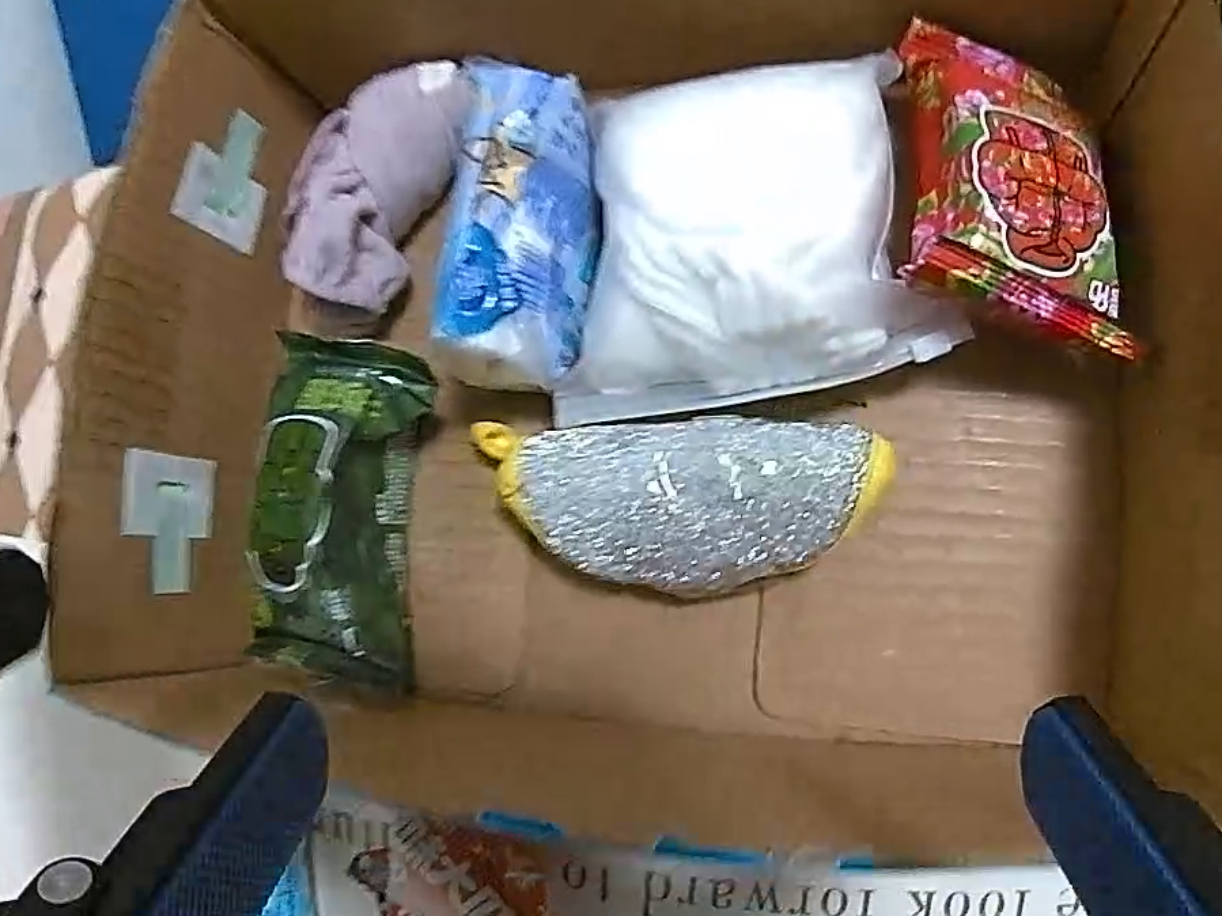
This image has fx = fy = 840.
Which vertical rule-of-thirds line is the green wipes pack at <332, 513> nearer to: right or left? Left
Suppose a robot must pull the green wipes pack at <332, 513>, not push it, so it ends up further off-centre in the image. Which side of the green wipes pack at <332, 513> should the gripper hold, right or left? Left
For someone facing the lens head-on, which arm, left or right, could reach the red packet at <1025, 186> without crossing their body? Left
